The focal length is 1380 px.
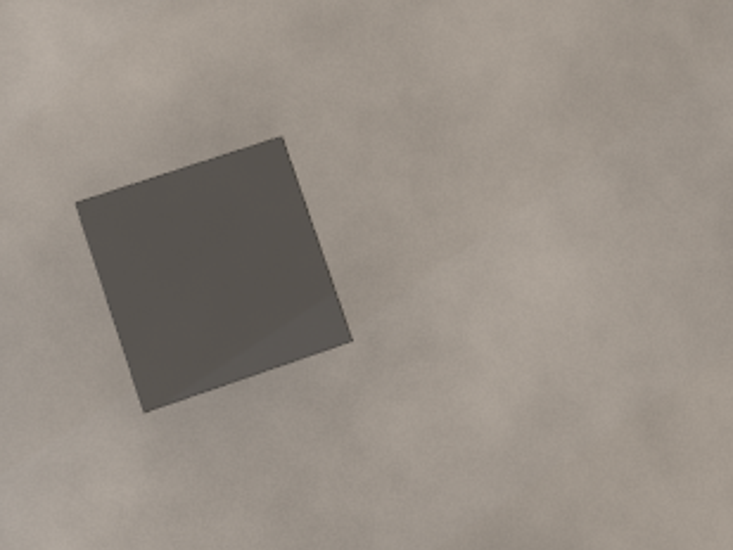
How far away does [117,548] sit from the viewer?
1.181 ft

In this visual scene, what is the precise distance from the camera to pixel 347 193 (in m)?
0.38

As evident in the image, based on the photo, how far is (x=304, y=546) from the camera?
36.8 centimetres

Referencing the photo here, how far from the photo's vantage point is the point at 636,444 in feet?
1.26

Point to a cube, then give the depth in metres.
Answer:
(212, 273), 0.318 metres

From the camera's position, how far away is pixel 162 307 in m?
0.32

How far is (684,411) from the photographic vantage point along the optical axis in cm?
38.7

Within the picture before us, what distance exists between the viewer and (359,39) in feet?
1.25

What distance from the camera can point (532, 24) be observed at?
389 millimetres
